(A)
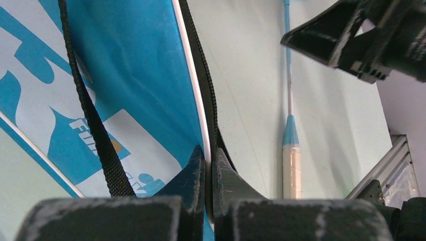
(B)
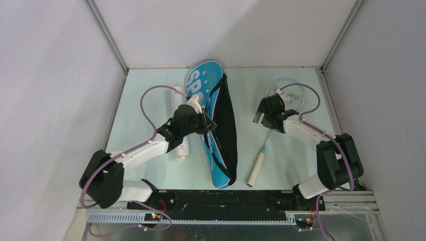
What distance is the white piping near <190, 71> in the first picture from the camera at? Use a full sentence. The depth of the white piping near <190, 71> in the first picture is 116 millimeters.
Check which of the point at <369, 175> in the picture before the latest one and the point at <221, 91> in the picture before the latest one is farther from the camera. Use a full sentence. Ranking the point at <369, 175> in the picture before the latest one and the point at <221, 91> in the picture before the latest one by depth, the farther comes out as the point at <369, 175> in the picture before the latest one.
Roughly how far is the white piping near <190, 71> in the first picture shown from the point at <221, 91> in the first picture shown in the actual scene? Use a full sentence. Taking depth into account, the white piping near <190, 71> in the first picture shown and the point at <221, 91> in the first picture shown are 207 millimeters apart.
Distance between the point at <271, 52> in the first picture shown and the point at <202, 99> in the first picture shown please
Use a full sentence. The actual distance between the point at <271, 52> in the first picture shown and the point at <202, 99> in the first picture shown is close to 296 millimeters.
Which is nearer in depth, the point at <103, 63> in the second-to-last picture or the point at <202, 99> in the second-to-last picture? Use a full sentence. Measured from the camera, the closer of the point at <103, 63> in the second-to-last picture and the point at <202, 99> in the second-to-last picture is the point at <202, 99> in the second-to-last picture.
